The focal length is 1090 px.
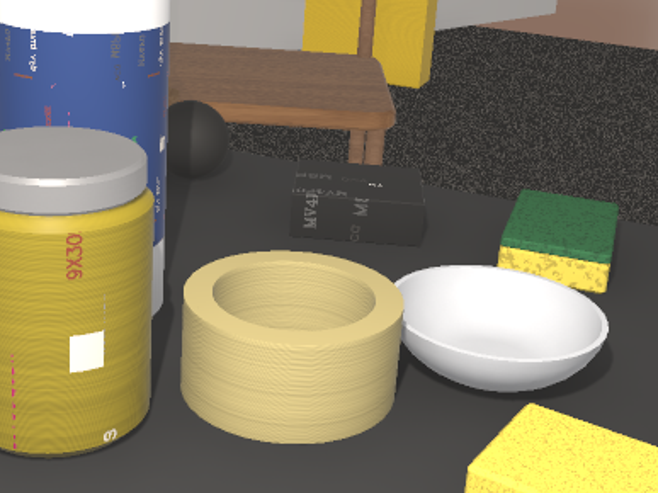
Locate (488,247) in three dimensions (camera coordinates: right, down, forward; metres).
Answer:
(0.104, 0.000, 0.709)

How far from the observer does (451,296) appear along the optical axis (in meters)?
0.59

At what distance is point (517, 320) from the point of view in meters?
0.58

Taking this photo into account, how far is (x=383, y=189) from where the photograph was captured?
2.326 ft

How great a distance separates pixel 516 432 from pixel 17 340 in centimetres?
20.3

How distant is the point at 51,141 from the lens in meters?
0.45

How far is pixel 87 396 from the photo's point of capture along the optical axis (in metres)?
0.44

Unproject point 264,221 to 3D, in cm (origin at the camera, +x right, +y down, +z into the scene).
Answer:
(-4.3, -1.6, 72.1)

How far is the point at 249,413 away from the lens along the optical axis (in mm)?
474

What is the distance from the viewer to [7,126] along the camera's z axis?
52.3 cm

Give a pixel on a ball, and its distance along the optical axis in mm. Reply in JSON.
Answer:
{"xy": [194, 140], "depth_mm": 756}

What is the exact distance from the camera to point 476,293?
593mm
